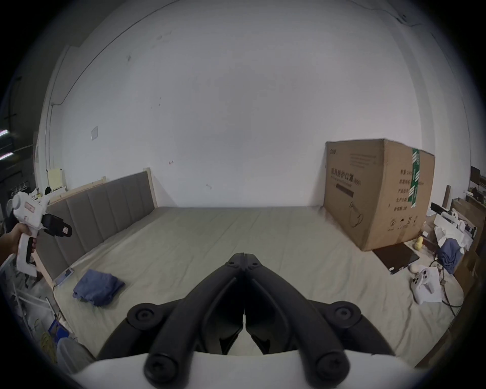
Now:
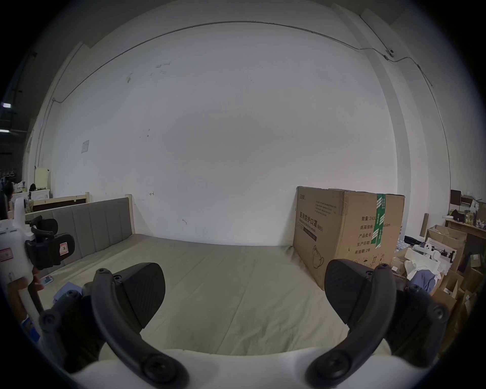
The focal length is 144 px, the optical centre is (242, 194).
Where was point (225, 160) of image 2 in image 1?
[248, 117]
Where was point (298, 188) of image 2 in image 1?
[327, 143]
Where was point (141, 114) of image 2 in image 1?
[149, 86]
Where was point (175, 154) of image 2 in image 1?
[192, 118]
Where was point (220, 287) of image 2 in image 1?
[256, 250]
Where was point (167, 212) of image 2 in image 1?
[190, 179]
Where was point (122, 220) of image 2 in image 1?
[143, 194]
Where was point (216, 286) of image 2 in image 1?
[251, 250]
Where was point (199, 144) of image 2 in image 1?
[216, 104]
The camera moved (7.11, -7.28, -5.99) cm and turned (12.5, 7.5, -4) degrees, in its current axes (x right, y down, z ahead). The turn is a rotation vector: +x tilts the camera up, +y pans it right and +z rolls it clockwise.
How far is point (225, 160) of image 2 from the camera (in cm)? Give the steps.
Same point in image 1: (248, 117)
Lens distortion: too large to triangulate
Estimated depth ≈ 109.7 cm
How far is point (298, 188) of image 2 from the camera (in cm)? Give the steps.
Same point in image 1: (327, 143)
Lens distortion: too large to triangulate
Estimated depth ≈ 109.9 cm
